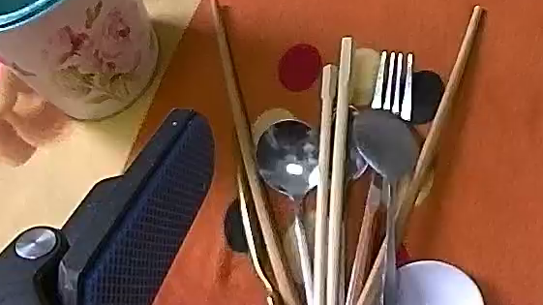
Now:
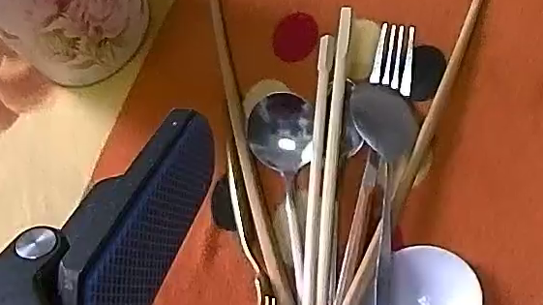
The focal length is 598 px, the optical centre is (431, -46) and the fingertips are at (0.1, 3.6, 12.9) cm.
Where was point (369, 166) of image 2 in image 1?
[373, 187]
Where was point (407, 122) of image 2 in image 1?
[408, 144]
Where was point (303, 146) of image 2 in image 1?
[310, 170]
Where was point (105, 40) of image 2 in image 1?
[117, 75]
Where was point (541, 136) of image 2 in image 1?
[538, 151]
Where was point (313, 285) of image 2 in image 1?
[322, 300]
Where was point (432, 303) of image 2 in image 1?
out of view
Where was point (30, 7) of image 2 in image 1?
[46, 46]
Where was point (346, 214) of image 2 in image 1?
[352, 233]
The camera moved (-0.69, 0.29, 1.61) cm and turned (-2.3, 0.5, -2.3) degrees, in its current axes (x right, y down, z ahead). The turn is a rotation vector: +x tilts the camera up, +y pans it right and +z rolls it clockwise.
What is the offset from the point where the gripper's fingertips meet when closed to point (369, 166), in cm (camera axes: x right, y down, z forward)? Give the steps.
In image 1: (373, 187)
Lens distortion: too large to triangulate
Depth ~ 29.1 cm
Right of the camera ~ -3.1 cm
Down from the camera ~ 10.8 cm
Offset = (right, down, depth) - fingertips = (-3.1, 10.8, 29.1) - (0.1, 3.6, 12.9) = (-3.2, 7.2, 16.2) cm
Between the fingers? no
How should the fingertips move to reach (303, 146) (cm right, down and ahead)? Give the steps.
In image 1: (310, 170)
Lens distortion: too large to triangulate
Depth ~ 29.2 cm
Right of the camera ~ -6.6 cm
Down from the camera ~ 9.9 cm
Offset = (right, down, depth) - fingertips = (-6.6, 9.9, 29.2) - (0.1, 3.6, 12.9) = (-6.7, 6.3, 16.3) cm
Between the fingers? no
